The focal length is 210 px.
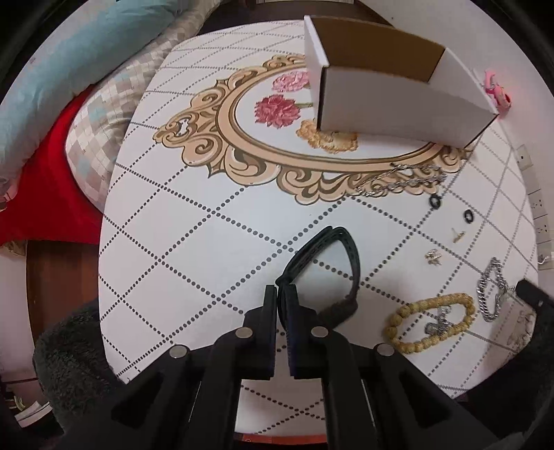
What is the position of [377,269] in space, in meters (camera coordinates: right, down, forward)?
(0.073, 0.026, 0.143)

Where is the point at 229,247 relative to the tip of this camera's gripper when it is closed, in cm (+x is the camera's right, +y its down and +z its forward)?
(-3.7, -2.6, 2.5)

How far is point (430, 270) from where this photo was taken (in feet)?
0.455

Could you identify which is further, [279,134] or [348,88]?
[279,134]

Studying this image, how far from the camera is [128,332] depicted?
14.7cm

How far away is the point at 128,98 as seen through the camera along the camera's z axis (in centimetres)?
22.7

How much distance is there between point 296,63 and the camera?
19.5cm

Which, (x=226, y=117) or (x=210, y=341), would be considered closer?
(x=210, y=341)

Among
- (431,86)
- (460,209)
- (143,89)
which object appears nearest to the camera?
(431,86)

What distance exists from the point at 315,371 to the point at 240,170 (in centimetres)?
15.2

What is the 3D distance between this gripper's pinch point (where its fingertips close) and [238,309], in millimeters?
38

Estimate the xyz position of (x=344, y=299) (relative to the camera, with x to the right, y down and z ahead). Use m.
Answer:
(0.047, 0.046, 0.141)

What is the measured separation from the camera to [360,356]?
67 mm

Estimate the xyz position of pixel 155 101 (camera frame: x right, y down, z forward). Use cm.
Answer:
(-16.1, -17.5, 20.2)

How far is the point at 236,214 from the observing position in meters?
0.160

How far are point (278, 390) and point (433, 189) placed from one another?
0.701ft

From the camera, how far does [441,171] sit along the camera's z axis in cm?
15.4

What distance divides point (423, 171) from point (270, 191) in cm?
14.2

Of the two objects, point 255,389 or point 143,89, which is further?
point 143,89

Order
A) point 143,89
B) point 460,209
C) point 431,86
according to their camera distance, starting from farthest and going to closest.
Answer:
1. point 143,89
2. point 460,209
3. point 431,86

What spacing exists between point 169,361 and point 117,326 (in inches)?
6.12

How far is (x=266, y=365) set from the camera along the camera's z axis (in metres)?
0.067

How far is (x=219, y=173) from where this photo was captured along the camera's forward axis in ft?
0.554

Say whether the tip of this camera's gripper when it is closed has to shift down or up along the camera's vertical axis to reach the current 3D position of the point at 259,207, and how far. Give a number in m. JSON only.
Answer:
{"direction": "up", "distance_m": 0.056}

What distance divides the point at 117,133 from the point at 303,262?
0.313m

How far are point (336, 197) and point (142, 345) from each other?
0.211 meters

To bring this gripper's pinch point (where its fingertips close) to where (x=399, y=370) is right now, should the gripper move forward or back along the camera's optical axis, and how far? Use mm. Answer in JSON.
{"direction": "back", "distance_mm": 79}
